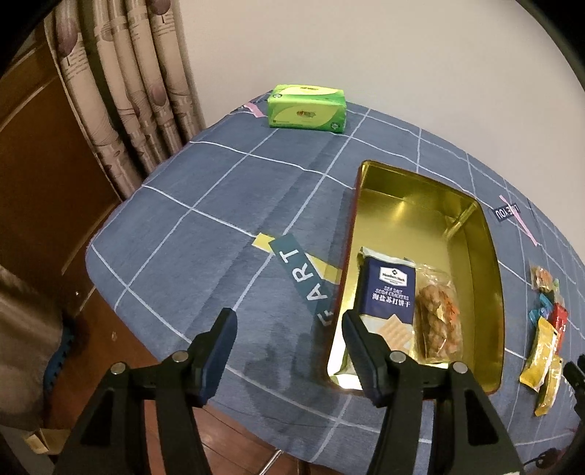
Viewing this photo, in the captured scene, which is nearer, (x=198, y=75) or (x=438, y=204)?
(x=438, y=204)

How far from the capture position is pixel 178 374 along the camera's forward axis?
6.3cm

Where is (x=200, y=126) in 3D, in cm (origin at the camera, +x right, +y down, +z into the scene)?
(-34.2, -49.1, 73.1)

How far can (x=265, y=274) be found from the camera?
0.700 ft

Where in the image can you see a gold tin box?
[490, 278]

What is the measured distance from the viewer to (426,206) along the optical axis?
26.0 centimetres

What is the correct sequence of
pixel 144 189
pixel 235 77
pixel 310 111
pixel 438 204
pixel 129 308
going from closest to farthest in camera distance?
pixel 129 308 → pixel 438 204 → pixel 144 189 → pixel 310 111 → pixel 235 77

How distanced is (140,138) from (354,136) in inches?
25.30

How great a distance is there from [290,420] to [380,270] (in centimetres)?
15.5

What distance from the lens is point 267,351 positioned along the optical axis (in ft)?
0.582

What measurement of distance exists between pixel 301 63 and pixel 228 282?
53.6 cm

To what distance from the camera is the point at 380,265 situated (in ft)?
0.655

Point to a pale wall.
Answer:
(366, 55)

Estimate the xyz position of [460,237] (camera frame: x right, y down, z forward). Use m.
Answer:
(0.234, -0.020, 0.240)

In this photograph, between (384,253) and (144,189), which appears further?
(144,189)

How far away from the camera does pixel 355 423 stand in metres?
0.143

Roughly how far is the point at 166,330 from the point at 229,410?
9.6cm

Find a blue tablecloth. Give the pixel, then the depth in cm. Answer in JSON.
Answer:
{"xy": [227, 205], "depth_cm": 26.3}

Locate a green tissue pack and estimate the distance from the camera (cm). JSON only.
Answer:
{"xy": [307, 111], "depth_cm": 32.3}

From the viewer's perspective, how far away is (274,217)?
0.819 feet

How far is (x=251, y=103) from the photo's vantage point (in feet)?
1.395
